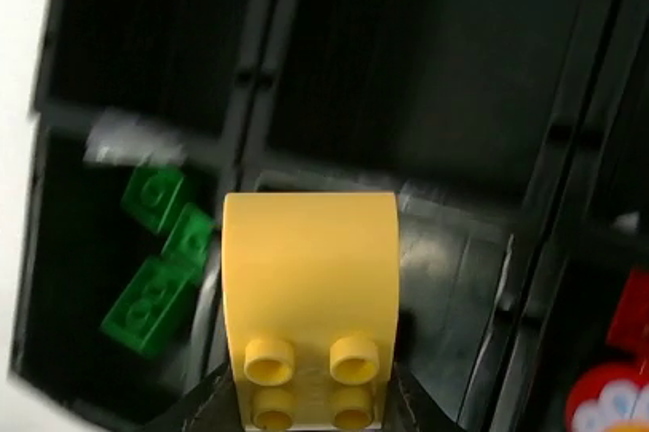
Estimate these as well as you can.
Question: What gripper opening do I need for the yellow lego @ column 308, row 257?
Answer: It's about 1.3 inches across.

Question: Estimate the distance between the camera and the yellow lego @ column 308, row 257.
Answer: Close to 4.5 inches.

